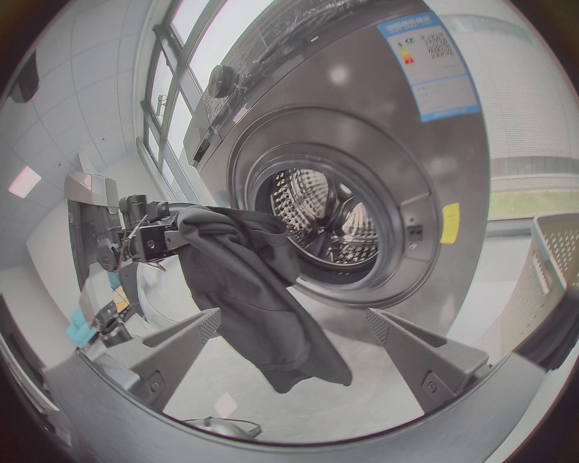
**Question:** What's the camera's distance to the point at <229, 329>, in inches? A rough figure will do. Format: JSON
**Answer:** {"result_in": 8}

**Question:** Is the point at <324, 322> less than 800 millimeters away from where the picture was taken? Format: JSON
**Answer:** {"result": true}

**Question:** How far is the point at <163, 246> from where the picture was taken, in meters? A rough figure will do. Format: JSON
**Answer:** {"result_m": 0.20}

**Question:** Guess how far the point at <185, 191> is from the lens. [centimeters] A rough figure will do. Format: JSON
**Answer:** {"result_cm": 223}

